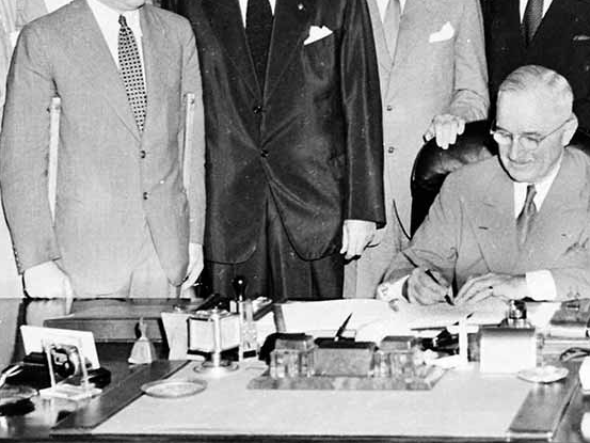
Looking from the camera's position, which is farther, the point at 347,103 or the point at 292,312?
the point at 347,103

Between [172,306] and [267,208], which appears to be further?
[267,208]

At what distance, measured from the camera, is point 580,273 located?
3.62m

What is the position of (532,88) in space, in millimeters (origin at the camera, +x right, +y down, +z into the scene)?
(624, -351, 3604)

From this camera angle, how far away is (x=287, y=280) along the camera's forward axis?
183 inches

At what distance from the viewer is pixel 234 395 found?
286cm

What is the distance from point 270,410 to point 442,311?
0.85m

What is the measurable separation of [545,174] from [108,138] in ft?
4.41

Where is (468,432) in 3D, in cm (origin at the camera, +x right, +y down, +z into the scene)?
(31, 38, 248)

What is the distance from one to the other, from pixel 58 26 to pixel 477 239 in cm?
143

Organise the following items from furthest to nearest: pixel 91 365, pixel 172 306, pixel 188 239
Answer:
pixel 188 239
pixel 172 306
pixel 91 365

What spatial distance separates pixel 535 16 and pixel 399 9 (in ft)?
1.63

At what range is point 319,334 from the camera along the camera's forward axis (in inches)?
129

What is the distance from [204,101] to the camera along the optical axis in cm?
458

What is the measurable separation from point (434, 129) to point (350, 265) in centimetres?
79

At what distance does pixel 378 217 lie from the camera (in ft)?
15.2

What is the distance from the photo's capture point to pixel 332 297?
15.5 feet

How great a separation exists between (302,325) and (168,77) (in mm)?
1237

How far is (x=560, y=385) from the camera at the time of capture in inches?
108

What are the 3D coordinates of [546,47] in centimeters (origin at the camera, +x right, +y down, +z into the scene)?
(87, -60, 472)

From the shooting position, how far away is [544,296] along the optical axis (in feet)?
11.6

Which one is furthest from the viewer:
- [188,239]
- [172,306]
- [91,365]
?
[188,239]

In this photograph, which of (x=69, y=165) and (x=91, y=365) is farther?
(x=69, y=165)
